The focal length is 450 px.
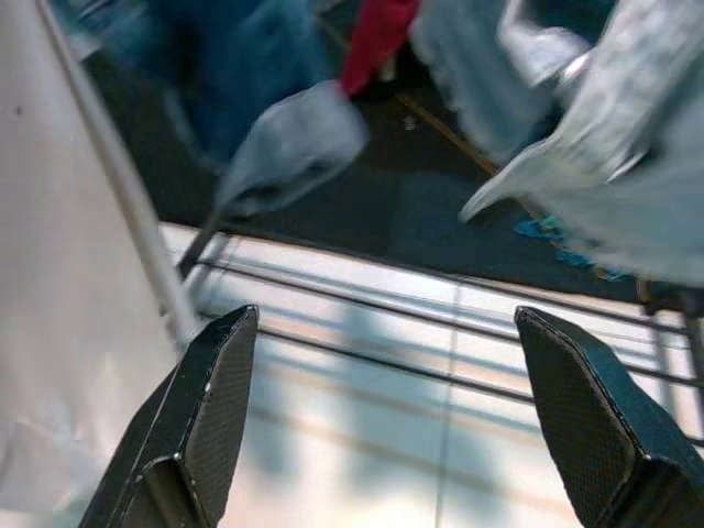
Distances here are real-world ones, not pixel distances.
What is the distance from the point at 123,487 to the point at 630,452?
75 millimetres

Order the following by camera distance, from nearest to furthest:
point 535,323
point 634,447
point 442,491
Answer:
point 634,447
point 535,323
point 442,491

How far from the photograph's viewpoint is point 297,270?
878 mm

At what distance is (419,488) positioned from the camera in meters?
0.68

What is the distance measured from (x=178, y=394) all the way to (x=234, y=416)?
1.6cm

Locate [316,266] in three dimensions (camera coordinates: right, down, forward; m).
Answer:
(-0.066, 0.018, 0.880)

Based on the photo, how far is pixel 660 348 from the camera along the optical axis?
2.562ft

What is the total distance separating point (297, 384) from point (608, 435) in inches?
28.39

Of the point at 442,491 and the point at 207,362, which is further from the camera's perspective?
the point at 442,491

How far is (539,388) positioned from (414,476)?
66.4cm

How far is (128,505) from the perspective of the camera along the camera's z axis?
0.06 m

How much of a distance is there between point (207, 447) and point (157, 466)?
0.01 meters

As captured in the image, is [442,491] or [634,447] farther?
[442,491]

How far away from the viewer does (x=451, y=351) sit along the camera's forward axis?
79.2 centimetres

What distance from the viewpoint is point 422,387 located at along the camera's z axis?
75.6 cm

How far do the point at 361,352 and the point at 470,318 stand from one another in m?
0.21

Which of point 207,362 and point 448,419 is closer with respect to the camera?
point 207,362

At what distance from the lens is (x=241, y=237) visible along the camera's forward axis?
0.93 meters

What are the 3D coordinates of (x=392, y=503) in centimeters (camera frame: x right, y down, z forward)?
(6.5, 37.1, 66.5)

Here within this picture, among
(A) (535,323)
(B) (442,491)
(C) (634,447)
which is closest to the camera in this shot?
(C) (634,447)

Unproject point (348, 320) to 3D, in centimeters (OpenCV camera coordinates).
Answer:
(-0.2, 11.6, 81.6)

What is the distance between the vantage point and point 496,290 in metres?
0.85

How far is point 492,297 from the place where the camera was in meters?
0.85
